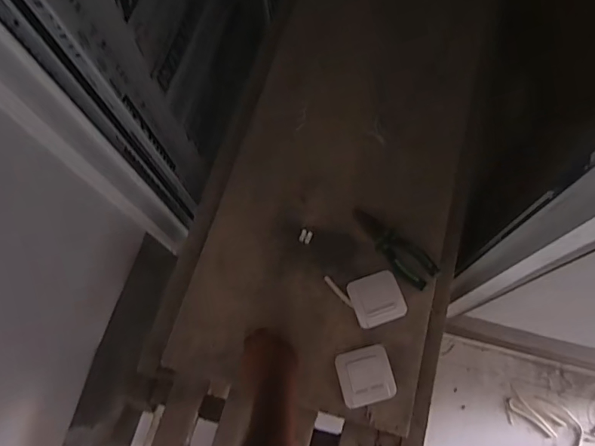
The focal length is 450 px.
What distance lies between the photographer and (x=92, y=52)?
570mm

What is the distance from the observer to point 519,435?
3.939ft

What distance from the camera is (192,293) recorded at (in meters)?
0.746

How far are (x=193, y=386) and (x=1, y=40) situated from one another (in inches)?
20.66

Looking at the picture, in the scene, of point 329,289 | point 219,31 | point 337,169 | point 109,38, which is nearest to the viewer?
point 109,38

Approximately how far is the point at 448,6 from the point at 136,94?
647mm

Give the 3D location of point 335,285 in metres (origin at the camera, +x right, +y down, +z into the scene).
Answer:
(0.064, 0.102, 0.738)

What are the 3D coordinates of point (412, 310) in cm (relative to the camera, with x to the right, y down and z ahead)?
(18.1, 13.9, 70.1)

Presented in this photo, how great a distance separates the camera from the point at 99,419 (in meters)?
0.939

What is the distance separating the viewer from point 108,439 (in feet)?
3.253

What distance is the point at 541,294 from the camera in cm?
113.6

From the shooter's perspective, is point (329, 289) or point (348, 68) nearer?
point (329, 289)

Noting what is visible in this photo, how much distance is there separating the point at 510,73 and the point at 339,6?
1.253 feet

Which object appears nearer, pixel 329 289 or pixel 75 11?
pixel 75 11

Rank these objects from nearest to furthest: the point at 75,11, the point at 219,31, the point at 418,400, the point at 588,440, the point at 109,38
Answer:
the point at 75,11, the point at 109,38, the point at 418,400, the point at 219,31, the point at 588,440

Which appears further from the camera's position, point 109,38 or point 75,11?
point 109,38

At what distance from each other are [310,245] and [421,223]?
194mm

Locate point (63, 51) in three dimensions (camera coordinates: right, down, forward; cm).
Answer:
(-28.2, -20.8, 56.7)

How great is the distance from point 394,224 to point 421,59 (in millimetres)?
412

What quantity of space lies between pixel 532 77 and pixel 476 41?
0.452 ft

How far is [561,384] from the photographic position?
1.226 meters

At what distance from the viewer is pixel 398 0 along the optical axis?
3.082 ft

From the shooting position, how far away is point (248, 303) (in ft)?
2.383
